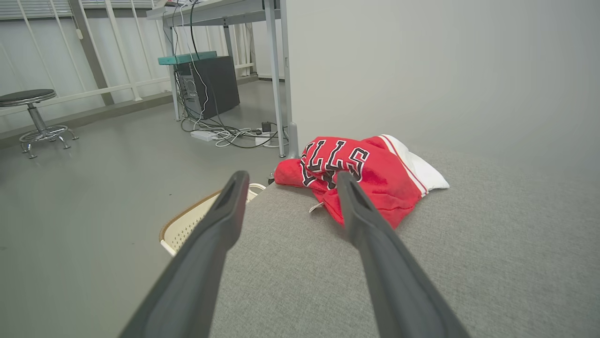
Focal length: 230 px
pixel (100, 104) camera depth: 2225 millimetres.
pixel (251, 71) depth: 3375 millimetres.
relative depth pixel (50, 190) wrt pixel (328, 251): 932 millimetres.
pixel (249, 72)/pixel (125, 203) farther from lens: Pixel (249, 72).
estimated depth of pixel (414, 127): 745 millimetres.
